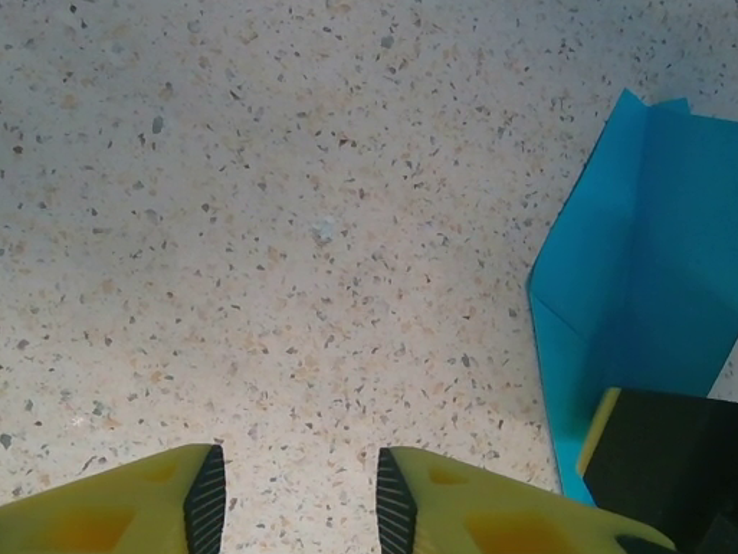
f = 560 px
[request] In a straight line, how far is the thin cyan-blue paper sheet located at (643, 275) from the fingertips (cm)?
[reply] approximately 19.4 cm
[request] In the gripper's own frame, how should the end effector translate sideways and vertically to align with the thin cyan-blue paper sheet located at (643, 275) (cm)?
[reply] right: 13.7 cm, then down: 3.2 cm
